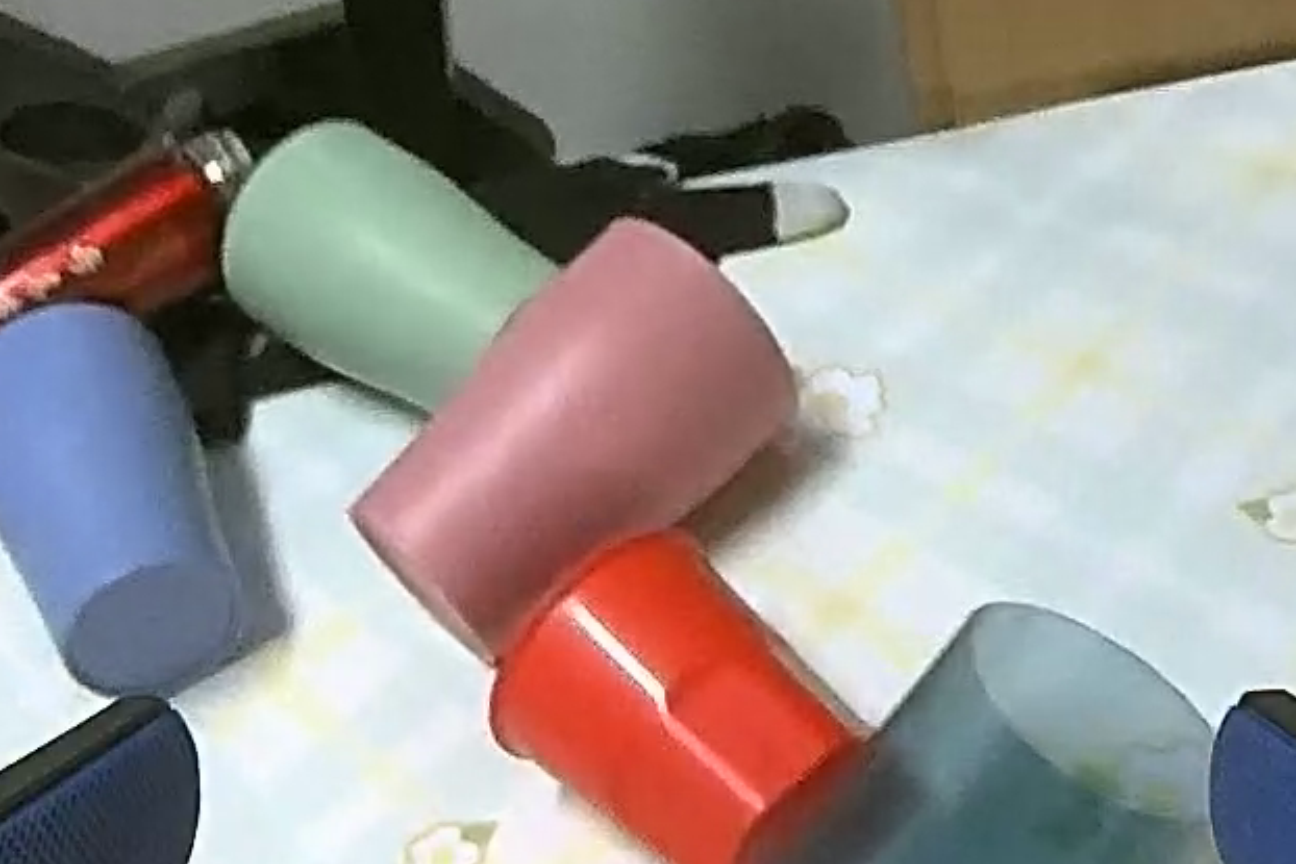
1. In normalised coordinates running from -1 at the left edge to +1 at the right edge, is the green cup @ 355,252's horizontal coordinate positive or negative?
negative
2. Which way should a wrist camera swing, right or left, to re-center its view from the green cup @ 355,252 to the pink cup @ 632,384?
right
3. If the image is revealed gradually from the bottom up, which of the pink cup @ 632,384 or the green cup @ 355,252 appears last?
the green cup
